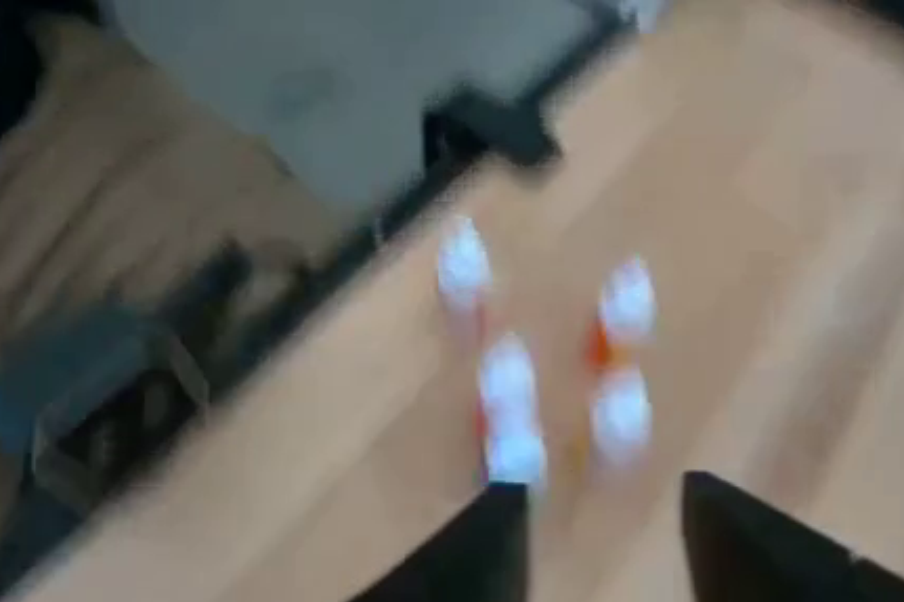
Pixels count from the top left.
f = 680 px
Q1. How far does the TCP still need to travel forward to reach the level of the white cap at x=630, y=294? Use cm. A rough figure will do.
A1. 12

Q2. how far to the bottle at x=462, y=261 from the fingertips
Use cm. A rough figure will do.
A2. 13

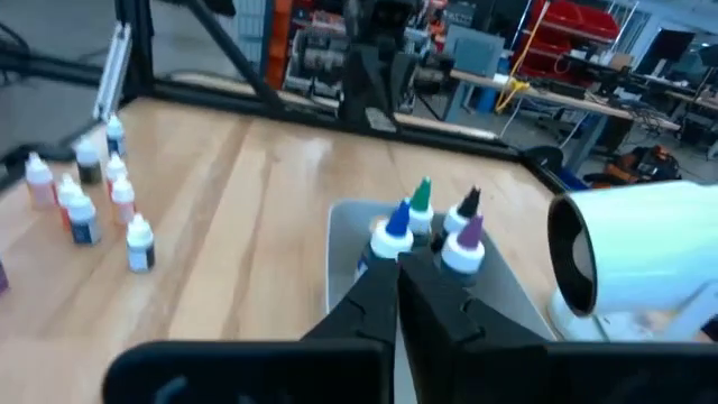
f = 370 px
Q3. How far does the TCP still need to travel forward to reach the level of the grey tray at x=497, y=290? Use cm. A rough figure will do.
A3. 13

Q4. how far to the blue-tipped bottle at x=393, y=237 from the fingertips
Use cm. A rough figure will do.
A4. 14

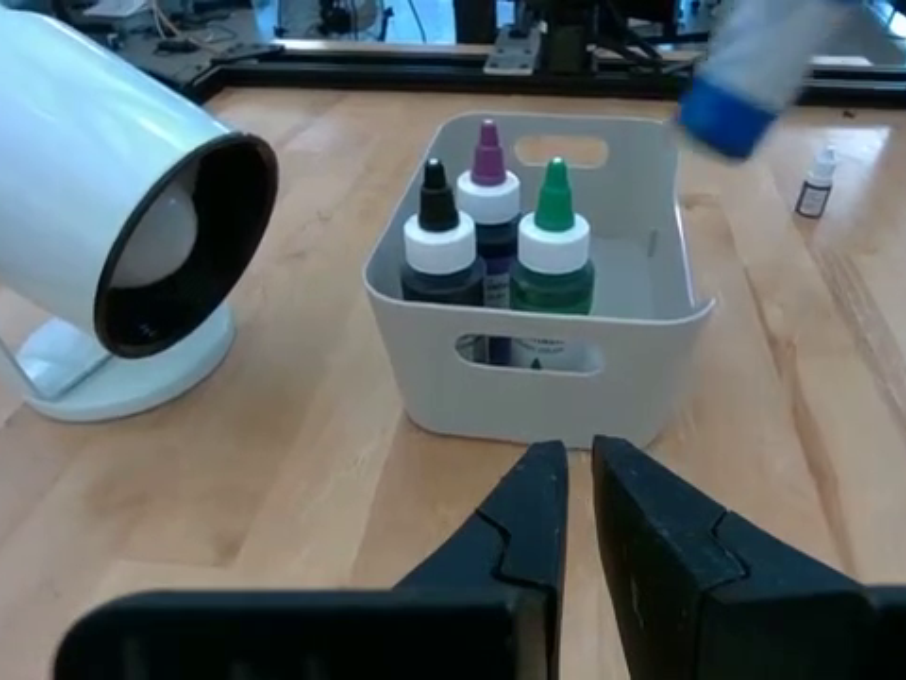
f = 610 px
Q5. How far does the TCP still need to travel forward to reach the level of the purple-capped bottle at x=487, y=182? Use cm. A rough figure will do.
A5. 17

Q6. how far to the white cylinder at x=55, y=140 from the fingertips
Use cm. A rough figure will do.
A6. 21

